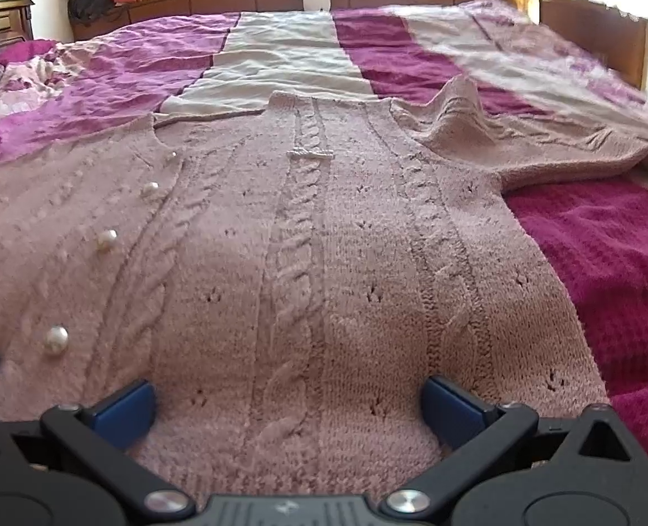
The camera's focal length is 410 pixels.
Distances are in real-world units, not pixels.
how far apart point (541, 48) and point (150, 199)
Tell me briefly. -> The 3D distance between point (541, 48) and point (150, 199) comes to 104.1 centimetres.
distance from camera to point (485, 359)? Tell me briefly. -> Measured from the camera, point (485, 359) is 14.2 centimetres away.
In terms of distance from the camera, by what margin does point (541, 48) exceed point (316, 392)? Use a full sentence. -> Taking point (316, 392) as the reference, point (541, 48) is farther away by 71.6 centimetres.
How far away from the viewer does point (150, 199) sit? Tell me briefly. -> Measured from the camera, point (150, 199) is 24.7 centimetres away.
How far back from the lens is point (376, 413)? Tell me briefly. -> Along the camera's viewing axis, point (376, 413) is 13.1 centimetres out.
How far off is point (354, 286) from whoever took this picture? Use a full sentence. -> The distance between the camera and point (354, 286) comes out to 17.3 centimetres.
